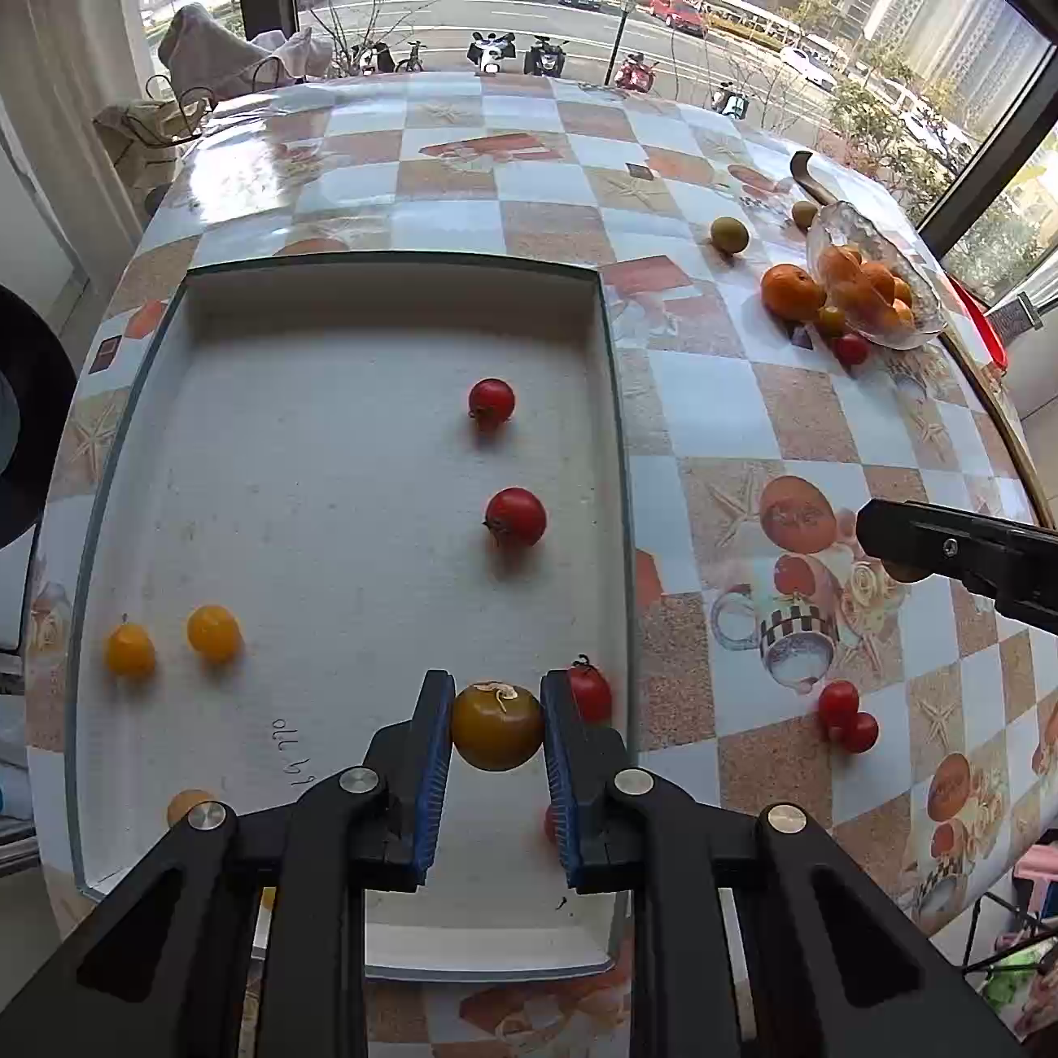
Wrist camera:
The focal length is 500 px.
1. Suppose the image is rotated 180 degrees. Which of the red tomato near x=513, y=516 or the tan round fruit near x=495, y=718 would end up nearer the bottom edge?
the red tomato
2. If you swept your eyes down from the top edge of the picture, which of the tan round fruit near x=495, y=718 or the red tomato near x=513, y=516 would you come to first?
the red tomato
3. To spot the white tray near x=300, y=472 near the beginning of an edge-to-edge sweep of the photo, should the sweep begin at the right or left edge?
left
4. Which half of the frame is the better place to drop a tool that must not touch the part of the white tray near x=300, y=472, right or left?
right
